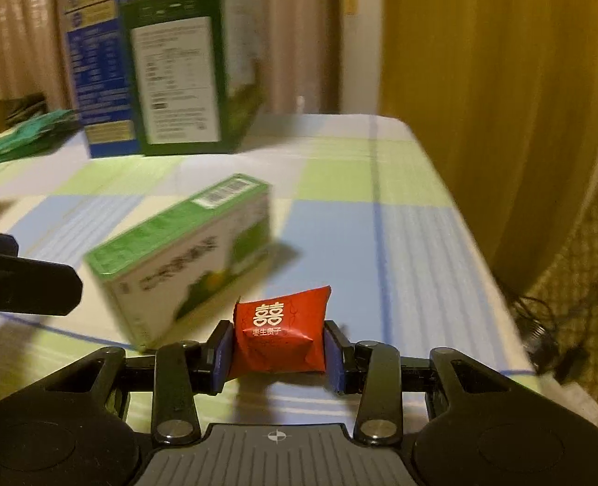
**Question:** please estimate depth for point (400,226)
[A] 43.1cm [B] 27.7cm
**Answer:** [B] 27.7cm

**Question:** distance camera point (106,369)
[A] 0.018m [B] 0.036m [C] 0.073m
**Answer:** [C] 0.073m

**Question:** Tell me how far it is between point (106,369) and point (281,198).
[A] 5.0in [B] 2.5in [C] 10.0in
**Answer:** [C] 10.0in

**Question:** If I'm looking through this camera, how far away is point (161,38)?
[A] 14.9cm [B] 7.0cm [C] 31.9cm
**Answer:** [C] 31.9cm

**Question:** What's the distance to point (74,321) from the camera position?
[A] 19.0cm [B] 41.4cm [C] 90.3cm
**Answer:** [A] 19.0cm

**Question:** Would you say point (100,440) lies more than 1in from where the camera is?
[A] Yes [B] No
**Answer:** [A] Yes

